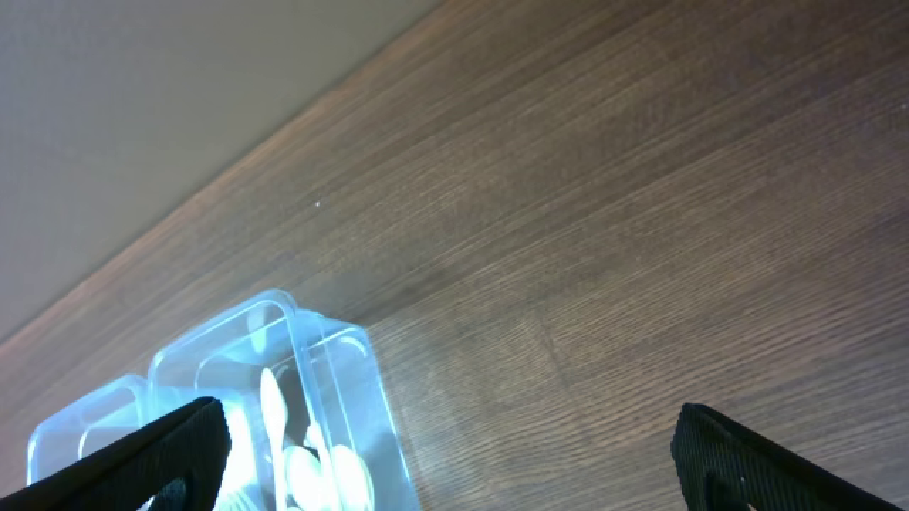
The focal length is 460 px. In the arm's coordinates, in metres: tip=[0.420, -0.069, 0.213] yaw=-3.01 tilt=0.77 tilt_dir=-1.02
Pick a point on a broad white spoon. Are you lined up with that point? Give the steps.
Broad white spoon: at (270, 391)
Going straight down, the gripper lands at: (578, 393)
Gap right in the image ≈ -0.250 m
Gap up in the image ≈ -0.003 m
Image right, in the arm's axes = (cos(yaw), sin(yaw)) = (cos(-3.01), sin(-3.01)) = (-0.991, -0.131)
Image up, in the arm's axes = (-sin(yaw), cos(yaw)) = (0.131, -0.991)
Move = gap right · image right + gap up · image up = -0.250 · (-0.991, -0.131) + (-0.003) · (0.131, -0.991) = (0.247, 0.036) m
New position = tip + move = (0.420, -0.069) + (0.247, 0.036) = (0.667, -0.033) m
Length of the move = √(0.247² + 0.036²) = 0.250 m
Lined up (within 0.02 m)? 0.250 ≥ 0.02, so no
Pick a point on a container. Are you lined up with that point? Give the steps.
Container: at (266, 335)
Going straight down, the gripper lands at: (578, 393)
Gap right in the image ≈ -0.224 m
Gap up in the image ≈ 0.039 m
Image right, in the arm's axes = (cos(yaw), sin(yaw)) = (cos(-3.01), sin(-3.01)) = (-0.991, -0.131)
Image up, in the arm's axes = (-sin(yaw), cos(yaw)) = (0.131, -0.991)
Move = gap right · image right + gap up · image up = -0.224 · (-0.991, -0.131) + 0.039 · (0.131, -0.991) = (0.227, -0.009) m
New position = tip + move = (0.420, -0.069) + (0.227, -0.009) = (0.647, -0.078) m
Length of the move = √(0.227² + (-0.009)²) = 0.227 m
Lined up (within 0.02 m)? 0.227 ≥ 0.02, so no
